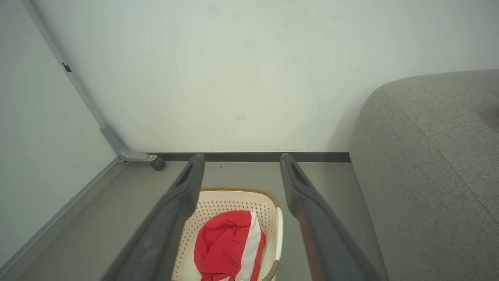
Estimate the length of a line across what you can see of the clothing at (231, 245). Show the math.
Physical span ≈ 19.4 cm
Opposite edges: (195, 245), (265, 245)
Span in the image = 265 - 195 = 70 px
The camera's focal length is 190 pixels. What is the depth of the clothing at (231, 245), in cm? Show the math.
Depth = focal length × physical span / span in the image = 190 × 19.4 / 70 = 52.7 cm
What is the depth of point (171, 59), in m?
0.589
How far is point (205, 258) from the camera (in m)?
0.482
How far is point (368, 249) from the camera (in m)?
0.449
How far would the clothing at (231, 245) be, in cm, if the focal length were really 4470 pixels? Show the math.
Depth = focal length × physical span / span in the image = 4470 × 19.4 / 70 = 1238.8 cm
